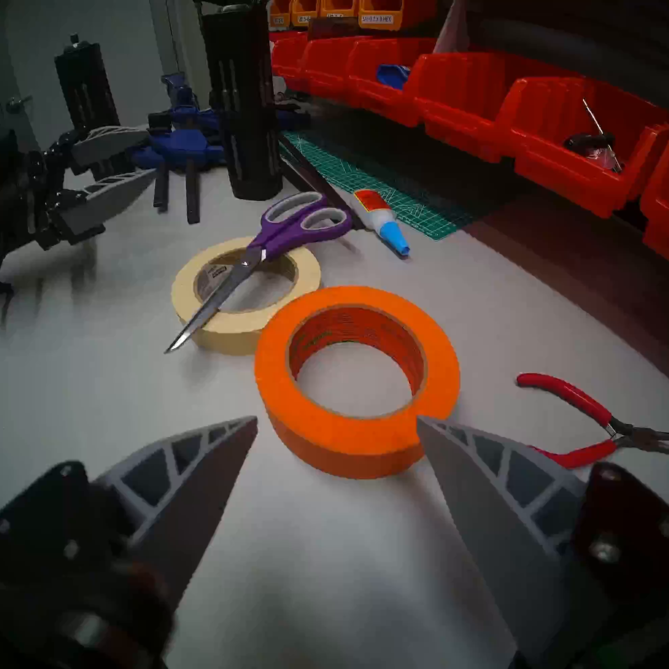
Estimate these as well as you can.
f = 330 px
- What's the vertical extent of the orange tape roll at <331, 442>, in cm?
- 3.8 cm.
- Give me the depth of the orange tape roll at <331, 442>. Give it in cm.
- 15.0 cm.
